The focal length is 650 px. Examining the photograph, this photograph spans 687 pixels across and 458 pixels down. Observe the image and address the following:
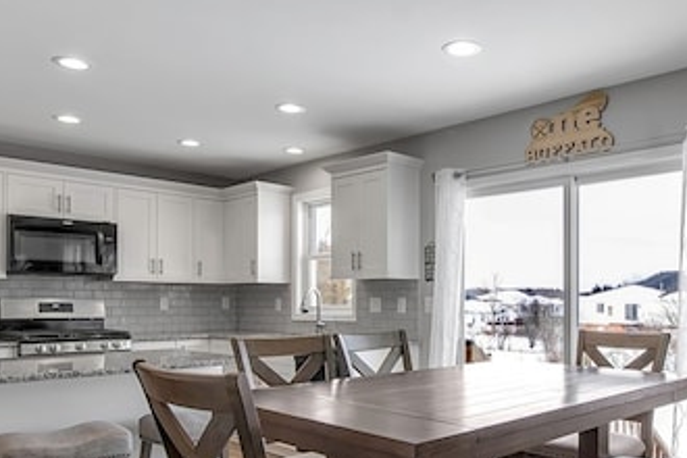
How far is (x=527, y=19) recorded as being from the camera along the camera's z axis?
2.85m

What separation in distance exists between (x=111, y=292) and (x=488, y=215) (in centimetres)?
336

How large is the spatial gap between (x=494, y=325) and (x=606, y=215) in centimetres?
108

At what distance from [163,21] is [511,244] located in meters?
2.42

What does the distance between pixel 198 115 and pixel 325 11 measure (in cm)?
186

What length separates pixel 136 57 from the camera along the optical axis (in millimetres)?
3500

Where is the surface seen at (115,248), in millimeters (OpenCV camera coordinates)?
(-1794, 188, 5481)

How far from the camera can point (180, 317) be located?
6.21 metres

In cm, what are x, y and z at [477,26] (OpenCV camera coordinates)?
(60, -88, 293)

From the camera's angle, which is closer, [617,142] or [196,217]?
[617,142]

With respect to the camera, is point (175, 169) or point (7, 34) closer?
point (7, 34)

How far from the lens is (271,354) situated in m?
2.55

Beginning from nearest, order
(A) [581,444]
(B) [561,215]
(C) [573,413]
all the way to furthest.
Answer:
(C) [573,413]
(A) [581,444]
(B) [561,215]

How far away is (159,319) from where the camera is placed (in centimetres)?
606

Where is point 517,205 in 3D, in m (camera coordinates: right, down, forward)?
(1.16, -0.15, 4.23)

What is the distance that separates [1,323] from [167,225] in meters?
1.46

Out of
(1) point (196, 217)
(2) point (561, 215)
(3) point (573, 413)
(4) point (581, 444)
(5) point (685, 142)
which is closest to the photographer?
(3) point (573, 413)

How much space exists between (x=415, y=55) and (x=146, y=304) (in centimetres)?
377

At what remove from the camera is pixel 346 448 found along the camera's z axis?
57.6 inches

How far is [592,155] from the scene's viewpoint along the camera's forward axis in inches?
145

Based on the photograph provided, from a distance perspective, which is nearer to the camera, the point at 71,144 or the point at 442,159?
the point at 442,159

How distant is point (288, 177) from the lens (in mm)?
6016

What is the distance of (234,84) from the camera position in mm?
3848
